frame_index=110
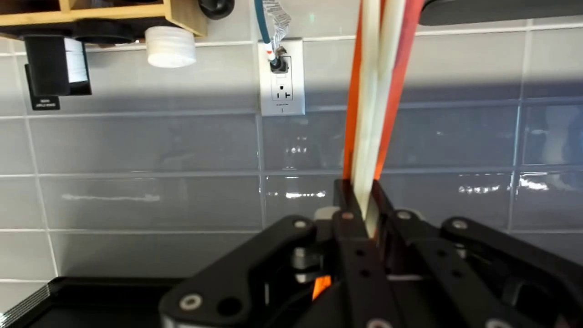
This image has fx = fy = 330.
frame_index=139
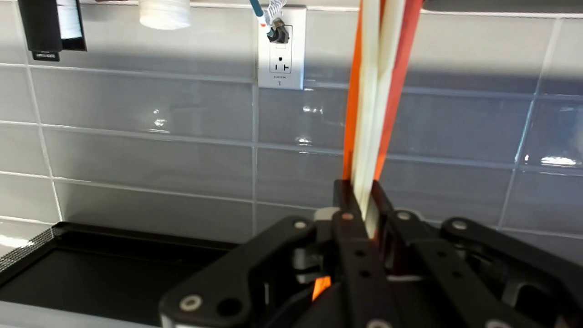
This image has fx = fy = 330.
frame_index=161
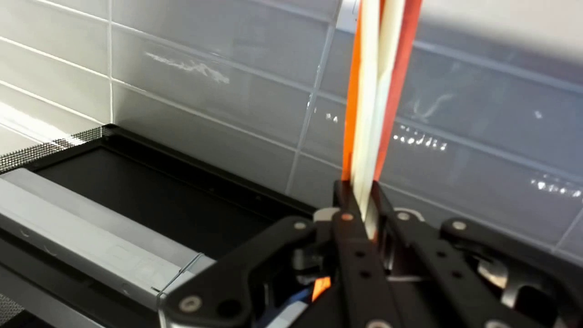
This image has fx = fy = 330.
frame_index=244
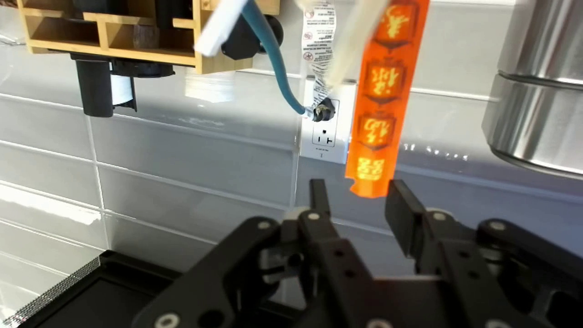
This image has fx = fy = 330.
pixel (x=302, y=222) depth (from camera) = 0.122 meters
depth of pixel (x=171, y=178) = 0.606 meters
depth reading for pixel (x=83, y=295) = 0.636 meters
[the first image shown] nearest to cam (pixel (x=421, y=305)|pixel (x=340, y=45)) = pixel (x=421, y=305)
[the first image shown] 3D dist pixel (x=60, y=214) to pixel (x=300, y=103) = 0.487 meters
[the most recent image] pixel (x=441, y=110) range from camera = 0.423 meters
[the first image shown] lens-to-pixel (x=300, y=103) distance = 0.531 meters
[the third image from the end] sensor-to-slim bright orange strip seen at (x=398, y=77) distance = 0.141 meters
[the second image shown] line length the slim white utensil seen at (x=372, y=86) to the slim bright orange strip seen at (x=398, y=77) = 0.013 meters
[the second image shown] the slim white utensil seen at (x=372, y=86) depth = 0.138 meters
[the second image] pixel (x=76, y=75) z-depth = 0.573 meters
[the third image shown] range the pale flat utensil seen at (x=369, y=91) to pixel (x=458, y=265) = 0.083 meters
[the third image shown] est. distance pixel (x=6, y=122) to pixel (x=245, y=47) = 0.702 meters
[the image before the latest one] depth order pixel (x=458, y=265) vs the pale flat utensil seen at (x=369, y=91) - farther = the pale flat utensil seen at (x=369, y=91)
